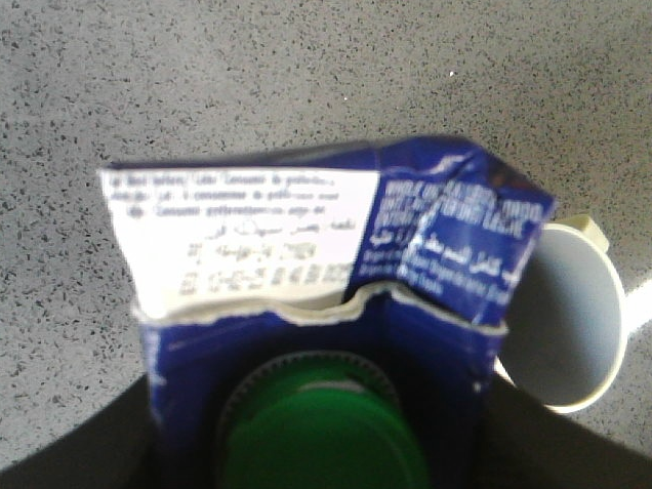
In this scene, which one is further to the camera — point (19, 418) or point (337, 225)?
point (19, 418)

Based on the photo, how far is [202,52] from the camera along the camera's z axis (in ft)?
0.975

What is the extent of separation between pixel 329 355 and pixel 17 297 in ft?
0.749

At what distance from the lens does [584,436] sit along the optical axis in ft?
0.239

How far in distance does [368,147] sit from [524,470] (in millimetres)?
49

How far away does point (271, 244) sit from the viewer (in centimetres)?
7.0

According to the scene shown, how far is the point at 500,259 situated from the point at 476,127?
30.4cm

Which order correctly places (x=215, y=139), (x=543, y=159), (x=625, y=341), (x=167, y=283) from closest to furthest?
1. (x=167, y=283)
2. (x=625, y=341)
3. (x=215, y=139)
4. (x=543, y=159)

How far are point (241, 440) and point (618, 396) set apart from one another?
371 mm

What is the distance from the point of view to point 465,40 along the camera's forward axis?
0.358 m

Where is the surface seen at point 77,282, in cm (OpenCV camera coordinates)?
(-12.8, 1.9, 26.2)

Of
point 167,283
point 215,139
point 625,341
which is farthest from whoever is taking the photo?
point 215,139

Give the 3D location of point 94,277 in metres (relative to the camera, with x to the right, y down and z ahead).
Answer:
(-0.121, 0.017, 0.265)

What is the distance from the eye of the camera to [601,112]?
38.8cm

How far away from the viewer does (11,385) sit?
9.75 inches

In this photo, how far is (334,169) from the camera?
0.067 m

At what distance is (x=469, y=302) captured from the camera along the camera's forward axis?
7.6cm

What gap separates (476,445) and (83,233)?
0.786 feet

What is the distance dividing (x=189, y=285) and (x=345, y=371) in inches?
1.13

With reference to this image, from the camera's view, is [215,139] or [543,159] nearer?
[215,139]

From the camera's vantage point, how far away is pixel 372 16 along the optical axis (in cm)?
33.7

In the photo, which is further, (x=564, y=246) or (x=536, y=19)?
(x=536, y=19)

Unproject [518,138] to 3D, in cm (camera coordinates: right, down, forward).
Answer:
(13.9, -7.6, 36.2)
